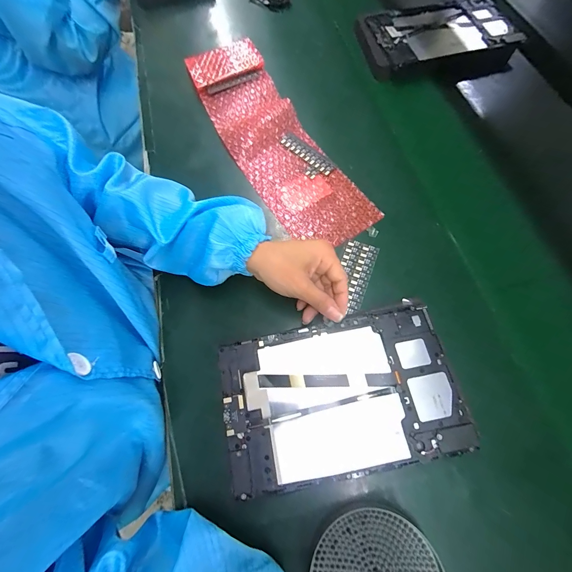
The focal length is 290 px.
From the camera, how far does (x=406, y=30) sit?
0.48 metres

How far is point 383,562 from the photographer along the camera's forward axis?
255 millimetres

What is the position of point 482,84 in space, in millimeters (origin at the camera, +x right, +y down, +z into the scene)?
(334, -342, 490)

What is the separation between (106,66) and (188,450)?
0.90m

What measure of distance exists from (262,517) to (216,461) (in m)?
0.07

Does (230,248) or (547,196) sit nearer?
(230,248)

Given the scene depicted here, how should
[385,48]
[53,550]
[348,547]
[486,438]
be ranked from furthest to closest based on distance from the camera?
1. [385,48]
2. [486,438]
3. [348,547]
4. [53,550]

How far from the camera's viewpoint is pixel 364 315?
12.89 inches

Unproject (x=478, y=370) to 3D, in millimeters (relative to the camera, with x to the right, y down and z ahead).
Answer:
(211, 92, 315)

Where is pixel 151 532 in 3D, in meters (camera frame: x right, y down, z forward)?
(-0.135, 0.247, 0.290)

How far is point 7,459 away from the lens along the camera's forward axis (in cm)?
17.7

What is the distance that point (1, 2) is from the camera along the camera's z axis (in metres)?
0.48

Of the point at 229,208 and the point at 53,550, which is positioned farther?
the point at 229,208

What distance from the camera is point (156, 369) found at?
0.32m

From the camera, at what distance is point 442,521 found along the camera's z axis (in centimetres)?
26.6

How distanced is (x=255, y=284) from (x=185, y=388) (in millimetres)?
149

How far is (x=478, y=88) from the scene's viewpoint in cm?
49.0

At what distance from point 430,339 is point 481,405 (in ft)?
0.28

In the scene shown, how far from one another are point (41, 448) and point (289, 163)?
0.41 meters

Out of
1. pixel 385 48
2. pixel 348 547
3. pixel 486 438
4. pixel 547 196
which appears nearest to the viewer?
pixel 348 547

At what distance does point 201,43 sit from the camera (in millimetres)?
565

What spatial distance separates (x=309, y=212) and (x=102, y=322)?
0.897 ft

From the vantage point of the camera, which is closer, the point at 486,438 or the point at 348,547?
the point at 348,547
